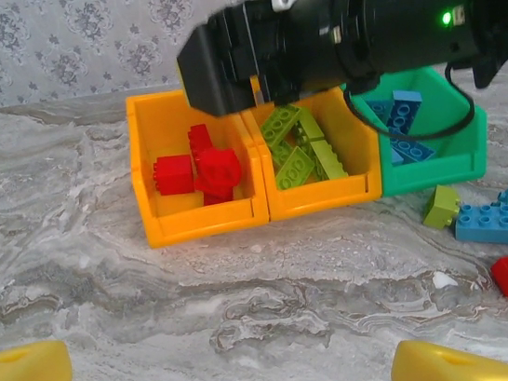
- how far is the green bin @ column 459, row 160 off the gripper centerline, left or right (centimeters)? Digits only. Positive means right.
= +24.2
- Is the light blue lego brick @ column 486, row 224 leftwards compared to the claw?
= no
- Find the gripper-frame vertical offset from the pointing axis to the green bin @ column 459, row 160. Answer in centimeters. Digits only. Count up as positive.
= -3.2
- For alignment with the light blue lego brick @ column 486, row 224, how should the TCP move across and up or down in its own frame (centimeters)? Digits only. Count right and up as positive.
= [+24.5, -7.7]
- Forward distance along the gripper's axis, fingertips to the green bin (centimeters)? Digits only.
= 30.7
